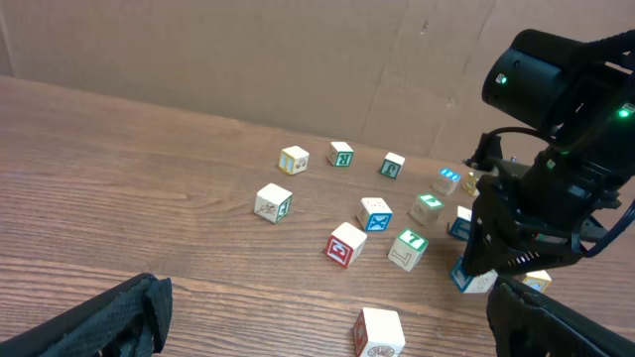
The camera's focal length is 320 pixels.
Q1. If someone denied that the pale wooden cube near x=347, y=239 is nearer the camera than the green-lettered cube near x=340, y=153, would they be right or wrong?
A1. wrong

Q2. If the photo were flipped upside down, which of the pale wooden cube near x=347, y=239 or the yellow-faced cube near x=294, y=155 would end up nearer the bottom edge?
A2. the yellow-faced cube

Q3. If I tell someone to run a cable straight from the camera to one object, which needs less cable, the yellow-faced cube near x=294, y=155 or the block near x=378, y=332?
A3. the block

